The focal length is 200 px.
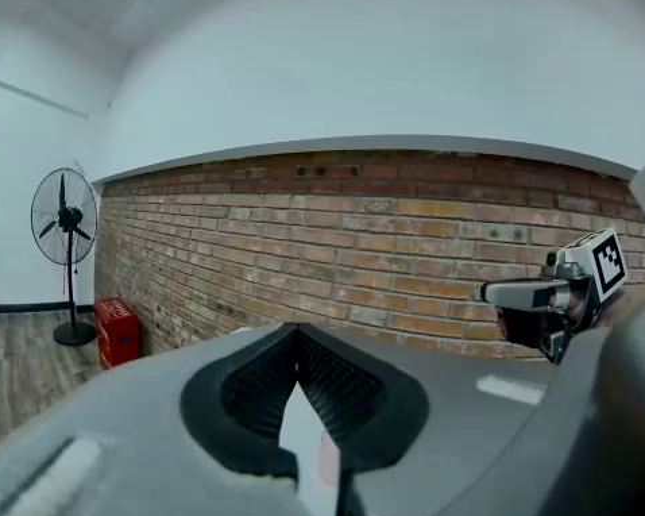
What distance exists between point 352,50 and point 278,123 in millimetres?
365

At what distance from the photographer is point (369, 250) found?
64.0 centimetres

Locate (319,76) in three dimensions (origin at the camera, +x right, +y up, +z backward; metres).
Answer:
(0.009, 0.588, -0.513)

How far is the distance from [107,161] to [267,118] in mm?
1675

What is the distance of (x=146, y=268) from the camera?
0.992 meters

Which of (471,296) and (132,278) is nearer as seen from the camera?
(471,296)

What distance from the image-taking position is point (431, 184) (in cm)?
57.9

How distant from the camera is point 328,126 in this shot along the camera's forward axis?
51.7 cm

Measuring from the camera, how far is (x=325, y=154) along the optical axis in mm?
665

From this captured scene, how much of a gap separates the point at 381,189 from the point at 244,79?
2.306ft

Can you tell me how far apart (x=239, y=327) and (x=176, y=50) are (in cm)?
186.6

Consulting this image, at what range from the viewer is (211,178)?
81.8cm

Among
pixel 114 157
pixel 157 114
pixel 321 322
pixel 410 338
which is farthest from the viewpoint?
pixel 114 157

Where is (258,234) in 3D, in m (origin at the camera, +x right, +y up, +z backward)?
(-0.244, 0.088, -0.749)

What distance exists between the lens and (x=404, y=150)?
1.949 feet

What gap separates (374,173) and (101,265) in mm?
2336

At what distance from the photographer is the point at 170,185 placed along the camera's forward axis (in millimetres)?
912

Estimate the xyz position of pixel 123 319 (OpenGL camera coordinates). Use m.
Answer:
(-1.119, -0.408, -0.846)

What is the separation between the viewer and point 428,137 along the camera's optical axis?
1.515 feet

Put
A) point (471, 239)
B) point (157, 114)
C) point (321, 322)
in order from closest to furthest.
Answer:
point (471, 239) < point (321, 322) < point (157, 114)

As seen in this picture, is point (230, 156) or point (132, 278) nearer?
point (230, 156)

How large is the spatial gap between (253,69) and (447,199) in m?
0.874

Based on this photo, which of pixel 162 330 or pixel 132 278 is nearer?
pixel 162 330
